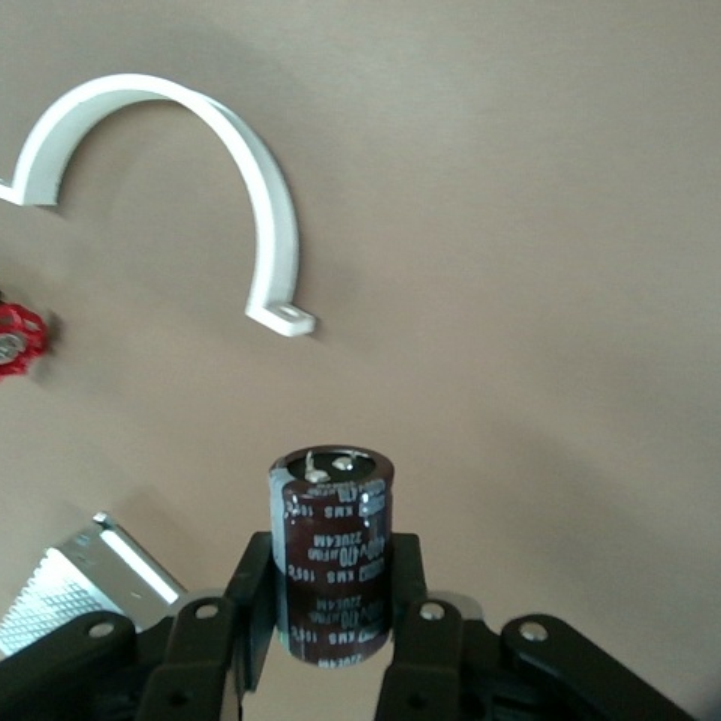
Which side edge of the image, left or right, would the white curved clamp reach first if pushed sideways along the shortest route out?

left

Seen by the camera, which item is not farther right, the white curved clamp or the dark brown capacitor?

the white curved clamp

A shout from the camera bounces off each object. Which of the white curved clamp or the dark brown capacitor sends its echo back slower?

the white curved clamp

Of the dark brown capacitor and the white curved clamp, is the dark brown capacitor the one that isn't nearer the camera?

no

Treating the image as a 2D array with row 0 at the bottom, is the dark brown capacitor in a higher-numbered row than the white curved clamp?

no

